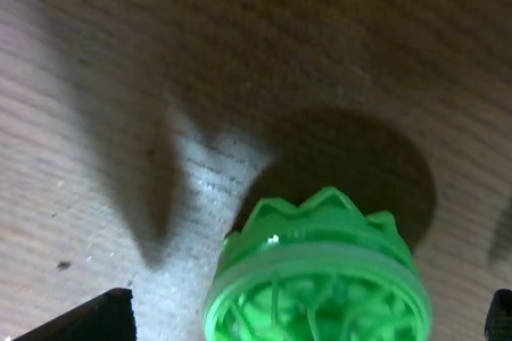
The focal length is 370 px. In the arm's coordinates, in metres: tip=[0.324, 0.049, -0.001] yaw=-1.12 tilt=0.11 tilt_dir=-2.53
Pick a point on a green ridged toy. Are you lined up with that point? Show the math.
Green ridged toy: pixel (319, 310)
Going straight down, the gripper lands at: (302, 309)
Offset right in the picture ≈ 0.004 m
Offset up in the picture ≈ 0.016 m
Picture right, in the arm's axes = (cos(yaw), sin(yaw)) = (cos(-1.12), sin(-1.12)) = (0.436, -0.900)
Picture up, in the arm's axes = (-sin(yaw), cos(yaw)) = (0.900, 0.436)
Move = offset right × picture right + offset up × picture up = 0.004 × (0.436, -0.900) + 0.016 × (0.900, 0.436) = (0.016, 0.003) m
Target = tip + move = (0.324, 0.049) + (0.016, 0.003) = (0.340, 0.052) m
Distance to move = √(0.016² + 0.003²) = 0.016 m
Lined up (within 0.02 m)? 0.016 < 0.02, so yes
